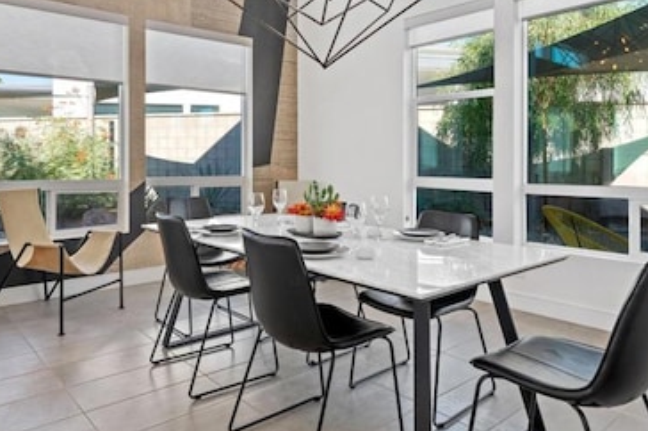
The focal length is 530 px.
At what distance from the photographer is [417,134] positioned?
5.29 metres

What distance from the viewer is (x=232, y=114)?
579 cm

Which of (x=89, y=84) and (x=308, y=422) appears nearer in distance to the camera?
(x=308, y=422)

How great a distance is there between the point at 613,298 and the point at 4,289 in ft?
15.5

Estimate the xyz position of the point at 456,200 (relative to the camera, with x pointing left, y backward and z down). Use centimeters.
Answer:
(-123, -503, -16)

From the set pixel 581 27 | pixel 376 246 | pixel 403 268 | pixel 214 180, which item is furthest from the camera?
pixel 214 180

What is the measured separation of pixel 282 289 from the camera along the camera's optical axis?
81.5 inches

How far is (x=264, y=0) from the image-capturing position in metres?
5.81

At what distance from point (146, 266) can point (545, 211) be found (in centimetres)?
366

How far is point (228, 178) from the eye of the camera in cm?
575

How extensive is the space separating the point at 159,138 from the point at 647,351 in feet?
14.6

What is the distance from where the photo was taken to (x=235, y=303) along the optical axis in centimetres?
456

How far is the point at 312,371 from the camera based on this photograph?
314 centimetres

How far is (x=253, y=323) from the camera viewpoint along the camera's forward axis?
3.92 meters

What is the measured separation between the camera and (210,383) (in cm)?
294

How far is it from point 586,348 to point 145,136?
409 centimetres

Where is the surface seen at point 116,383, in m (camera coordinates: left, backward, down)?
(1.13, -2.89, 0.90)

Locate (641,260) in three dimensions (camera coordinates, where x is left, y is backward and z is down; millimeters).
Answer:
(-2255, -3949, 305)

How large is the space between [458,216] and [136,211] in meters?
3.08

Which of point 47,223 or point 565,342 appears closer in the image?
point 565,342

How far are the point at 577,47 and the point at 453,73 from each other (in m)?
1.09

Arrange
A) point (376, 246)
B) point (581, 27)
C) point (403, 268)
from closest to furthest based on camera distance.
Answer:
point (403, 268), point (376, 246), point (581, 27)

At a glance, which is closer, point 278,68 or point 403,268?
point 403,268
